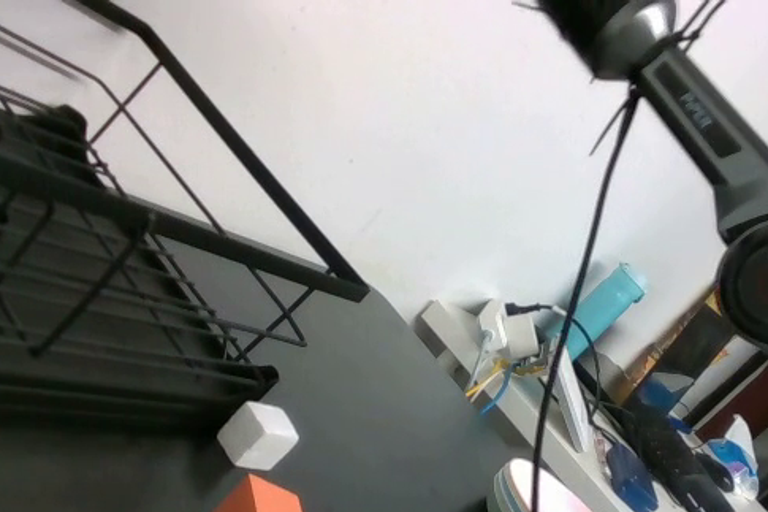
Input: Tell me if the white block is wider than 30 mm.
Output: yes
Input: What's the camera depth reading for the rack (mm)?
Output: The rack sits about 603 mm away.
